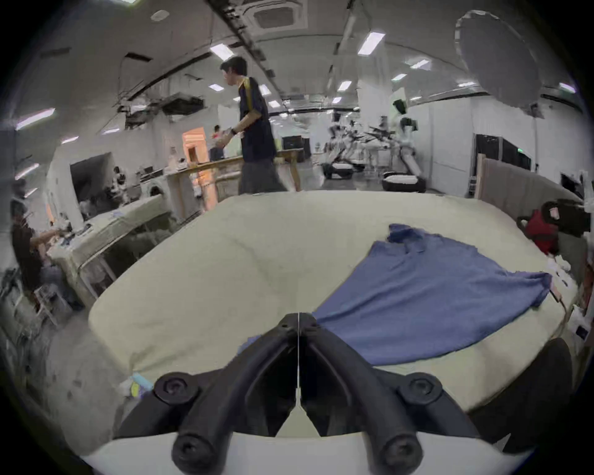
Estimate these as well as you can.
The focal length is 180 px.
how far away is the surface at (401, 288) from the camera in this shot
No need to be exact.
Roughly 30 cm.

Distance between the surface at (307, 253) and the surface at (184, 304) please
No need to be exact.
Roughly 34 cm.

What's the z-distance of the surface at (307, 253) from the camera? No need to be exact.
Roughly 48 cm.

Let me know the depth of the surface at (184, 304). No need to be exact.
Roughly 33 cm.

Find the distance between the surface at (269, 200) and the camera. No need to be exact.
Roughly 100 cm.

ok so the surface at (291, 276) and the surface at (202, 226), which one is further away from the camera in this shot
The surface at (202, 226).

How far off is the surface at (159, 286) from whoever took this picture? No need to be exact.
Roughly 38 cm.

